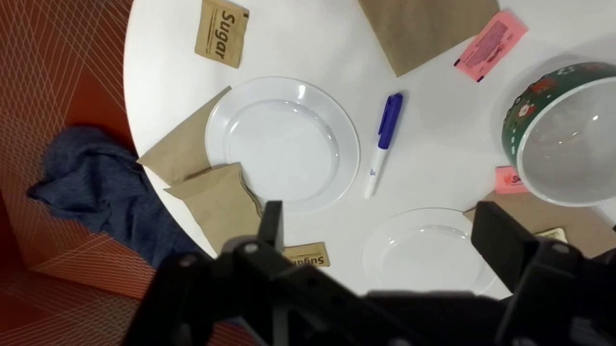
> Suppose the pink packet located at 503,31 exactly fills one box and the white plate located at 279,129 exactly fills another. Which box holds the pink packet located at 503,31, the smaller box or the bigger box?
the smaller box
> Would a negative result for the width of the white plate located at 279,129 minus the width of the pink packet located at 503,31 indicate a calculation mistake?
yes
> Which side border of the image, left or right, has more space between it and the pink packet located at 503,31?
left
